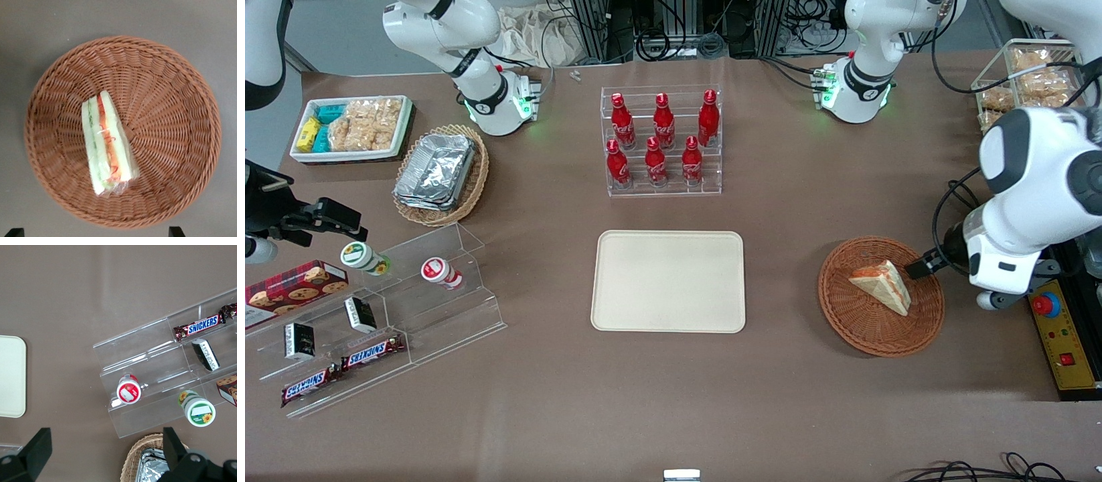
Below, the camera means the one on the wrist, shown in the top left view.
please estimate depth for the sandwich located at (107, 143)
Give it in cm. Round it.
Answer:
Maybe 33 cm.
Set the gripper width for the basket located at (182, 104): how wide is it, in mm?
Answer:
Around 289 mm, I'd say.
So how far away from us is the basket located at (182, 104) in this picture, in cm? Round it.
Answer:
Maybe 40 cm.
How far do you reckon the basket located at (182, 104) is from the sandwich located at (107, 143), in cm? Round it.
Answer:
Roughly 15 cm.
